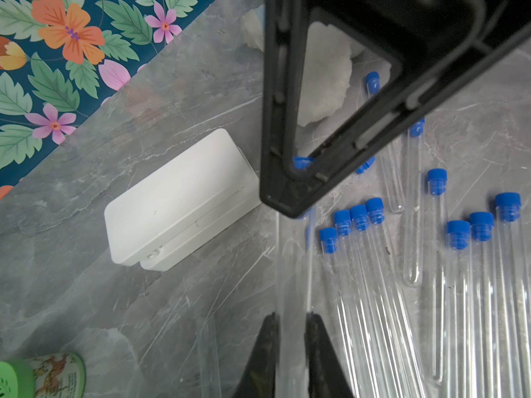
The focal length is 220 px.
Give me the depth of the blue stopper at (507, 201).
7.2in
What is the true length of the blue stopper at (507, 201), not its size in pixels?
0.9in
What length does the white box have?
5.5in
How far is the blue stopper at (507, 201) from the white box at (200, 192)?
10.3in
